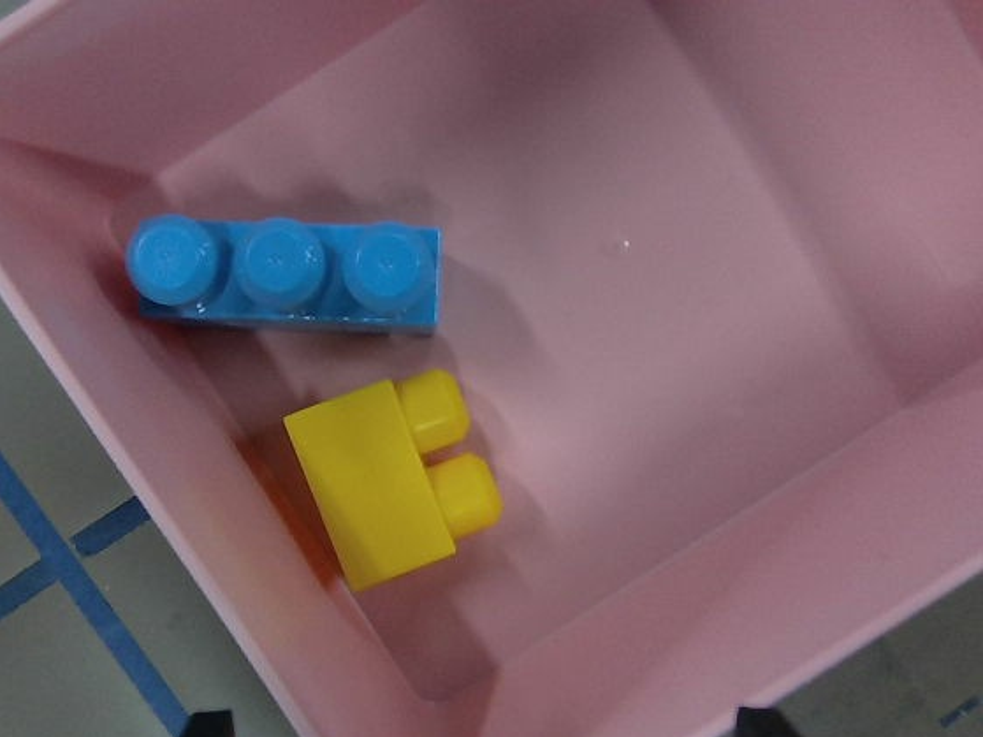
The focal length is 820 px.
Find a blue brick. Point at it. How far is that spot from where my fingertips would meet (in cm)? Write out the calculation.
Where the fingertips would meet: pixel (488, 718), depth ≈ 16.0 cm
Blue brick: pixel (269, 273), depth ≈ 23.1 cm
Ahead = object depth − fingertip depth = 23.1 − 16.0 = 7.1 cm
Right of the fingertips ≈ -5.6 cm
Down from the fingertips ≈ -10.0 cm
Total distance = √(ahead² + right² + down²) = √(7.1² + (-5.6)² + (-10.0)²) = 13.5 cm
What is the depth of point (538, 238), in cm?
29.6
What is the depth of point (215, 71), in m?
0.253
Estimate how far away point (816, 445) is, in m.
0.303
